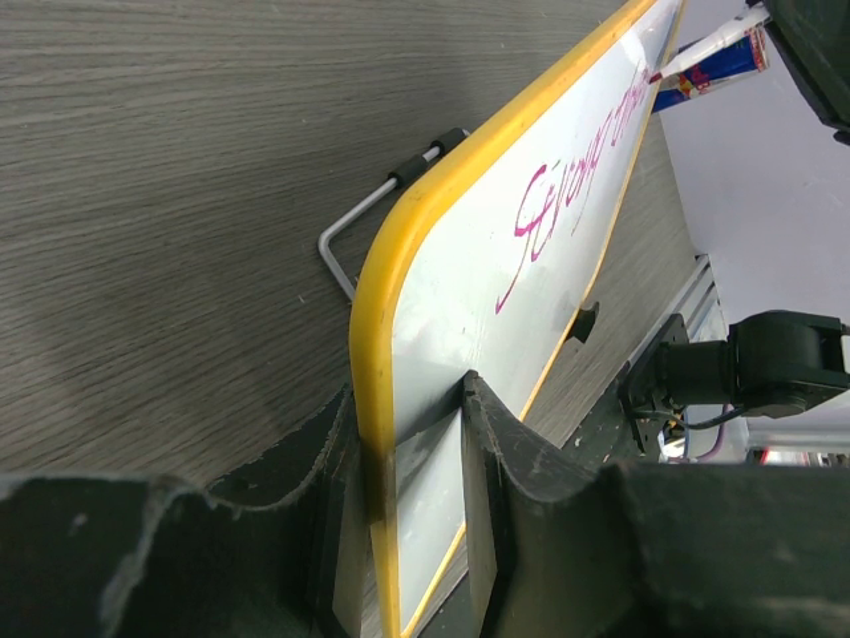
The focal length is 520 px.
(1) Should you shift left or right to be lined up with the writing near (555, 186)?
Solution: right
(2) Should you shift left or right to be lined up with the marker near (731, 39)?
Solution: right
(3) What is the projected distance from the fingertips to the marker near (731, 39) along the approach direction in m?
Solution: 0.180 metres
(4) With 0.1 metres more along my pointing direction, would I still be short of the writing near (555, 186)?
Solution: no
